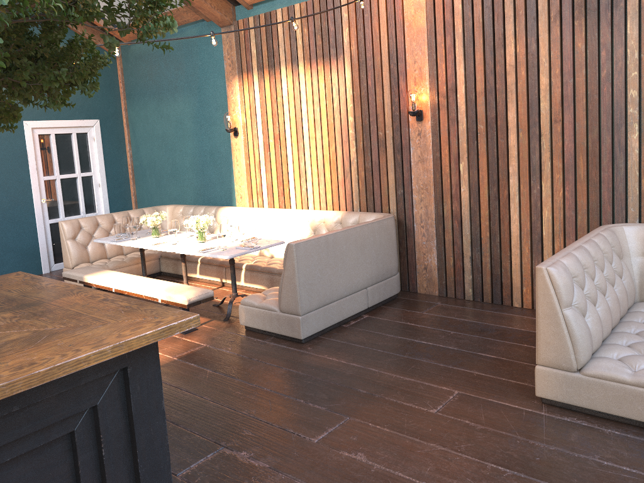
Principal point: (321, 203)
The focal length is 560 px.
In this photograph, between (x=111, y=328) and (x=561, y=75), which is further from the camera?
(x=561, y=75)

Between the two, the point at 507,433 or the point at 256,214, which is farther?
the point at 256,214

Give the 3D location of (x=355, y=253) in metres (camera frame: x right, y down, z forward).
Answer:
(0.31, 0.45, 5.13)

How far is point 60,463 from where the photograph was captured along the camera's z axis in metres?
2.12

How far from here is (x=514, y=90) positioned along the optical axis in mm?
4932

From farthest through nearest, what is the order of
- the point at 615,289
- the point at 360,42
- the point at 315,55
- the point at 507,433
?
the point at 315,55 > the point at 360,42 > the point at 615,289 > the point at 507,433

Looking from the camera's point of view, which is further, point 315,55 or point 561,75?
point 315,55

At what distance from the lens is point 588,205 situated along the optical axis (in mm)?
4717

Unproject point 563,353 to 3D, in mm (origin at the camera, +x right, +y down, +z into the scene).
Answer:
(1398, 864, 3224)

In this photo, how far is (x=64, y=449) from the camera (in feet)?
7.00

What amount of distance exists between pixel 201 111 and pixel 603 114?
521 cm

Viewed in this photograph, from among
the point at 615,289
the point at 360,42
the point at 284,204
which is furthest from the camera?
the point at 284,204

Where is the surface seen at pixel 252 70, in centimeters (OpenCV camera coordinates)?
(-87, -167, 700)

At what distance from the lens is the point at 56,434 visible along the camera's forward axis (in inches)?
81.4

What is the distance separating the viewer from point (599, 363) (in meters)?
3.17

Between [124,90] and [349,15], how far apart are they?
4.60 meters

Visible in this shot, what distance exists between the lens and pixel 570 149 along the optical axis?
470 cm

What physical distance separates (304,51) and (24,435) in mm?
5214

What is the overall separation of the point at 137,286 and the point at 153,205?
3.73 metres

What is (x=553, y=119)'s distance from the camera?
4.75 m

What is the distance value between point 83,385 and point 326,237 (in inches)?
114

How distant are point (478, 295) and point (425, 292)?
60 cm

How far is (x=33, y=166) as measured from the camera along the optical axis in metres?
7.97
